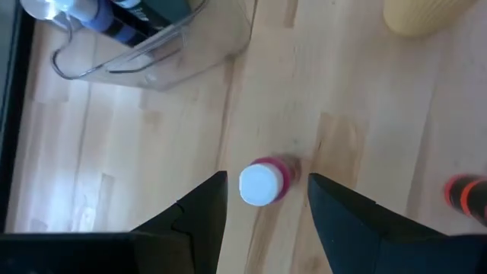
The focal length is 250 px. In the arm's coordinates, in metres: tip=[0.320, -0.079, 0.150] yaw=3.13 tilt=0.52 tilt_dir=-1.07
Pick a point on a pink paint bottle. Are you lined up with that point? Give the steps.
Pink paint bottle: at (265, 183)
Spot straight below the gripper: (283, 176)
Error right in the picture ≈ -0.011 m
Error up in the picture ≈ -0.004 m
Picture right, in the arm's axes = (cos(yaw), sin(yaw)) = (cos(3.13), sin(3.13)) = (-1.000, 0.012)
Picture up, in the arm's axes = (-sin(yaw), cos(yaw)) = (-0.012, -1.000)
Move = error right × picture right + error up × picture up = -0.011 × (-1.000, 0.012) + (-0.004) × (-0.012, -1.000) = (0.011, 0.004) m
Target = tip + move = (0.320, -0.079) + (0.011, 0.004) = (0.331, -0.075) m
Length of the move = √(0.011² + 0.004²) = 0.012 m
Lined up (within 0.02 m)? 0.012 < 0.02, so yes
